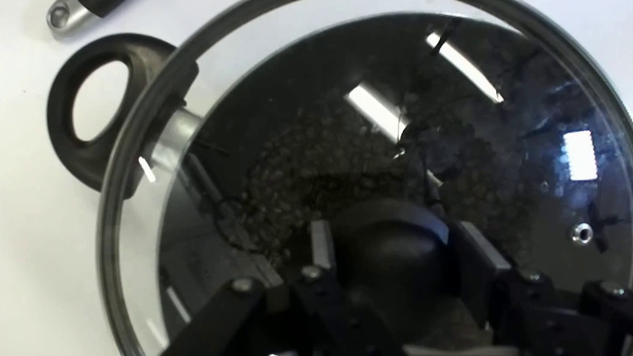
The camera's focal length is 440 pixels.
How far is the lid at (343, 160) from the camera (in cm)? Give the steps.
True size ≈ 25.6 cm
Edge pixels: (102, 198), (627, 116)
Size in pixels = √((627 − 102)² + (198 − 116)²) = 531 px
Distance = focal length × true size ÷ size in pixels = 440 × 25.6 ÷ 531 = 21.2 cm
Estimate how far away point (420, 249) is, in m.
0.159
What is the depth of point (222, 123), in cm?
21.9
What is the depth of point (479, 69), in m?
0.215
